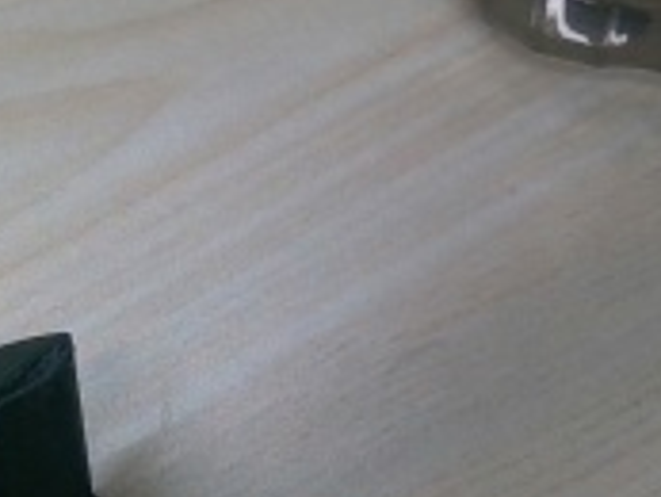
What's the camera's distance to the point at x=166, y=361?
~4.4 inches.
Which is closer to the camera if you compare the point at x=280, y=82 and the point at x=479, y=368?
The point at x=479, y=368.
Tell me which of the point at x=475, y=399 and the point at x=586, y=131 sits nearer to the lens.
The point at x=475, y=399.
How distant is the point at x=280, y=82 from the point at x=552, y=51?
~1.7 inches.
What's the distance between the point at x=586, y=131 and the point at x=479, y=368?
~1.7 inches.
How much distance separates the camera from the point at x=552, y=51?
~5.4 inches.
